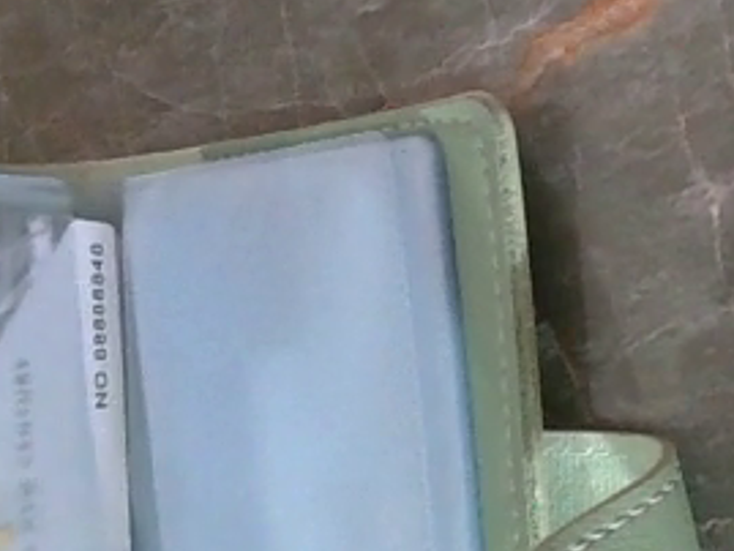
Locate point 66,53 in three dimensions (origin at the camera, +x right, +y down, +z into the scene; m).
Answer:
(-0.049, -0.037, 0.187)

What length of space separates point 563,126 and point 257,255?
43 mm

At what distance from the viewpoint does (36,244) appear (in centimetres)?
14.6

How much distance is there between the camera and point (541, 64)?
0.427 ft

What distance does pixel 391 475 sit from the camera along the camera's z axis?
0.133m

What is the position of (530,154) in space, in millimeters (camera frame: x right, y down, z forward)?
(20, -15, 132)

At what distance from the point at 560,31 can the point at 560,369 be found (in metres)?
0.042

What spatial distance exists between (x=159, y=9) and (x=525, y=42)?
66 mm

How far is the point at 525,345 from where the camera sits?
0.419 feet

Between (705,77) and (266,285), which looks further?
(266,285)

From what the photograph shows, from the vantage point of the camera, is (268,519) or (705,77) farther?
(268,519)

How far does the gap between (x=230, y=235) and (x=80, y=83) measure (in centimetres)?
5.6

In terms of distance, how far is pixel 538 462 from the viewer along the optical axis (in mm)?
126

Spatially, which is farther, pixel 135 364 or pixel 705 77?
pixel 135 364

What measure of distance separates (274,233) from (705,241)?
55 mm

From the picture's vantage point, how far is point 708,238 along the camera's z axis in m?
0.118

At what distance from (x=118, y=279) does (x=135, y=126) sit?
0.032 m

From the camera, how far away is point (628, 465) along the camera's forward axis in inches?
4.86

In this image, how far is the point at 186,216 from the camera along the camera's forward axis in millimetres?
149

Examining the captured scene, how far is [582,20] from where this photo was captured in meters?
0.126

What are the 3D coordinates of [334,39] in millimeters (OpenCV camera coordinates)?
(-4, -33, 151)
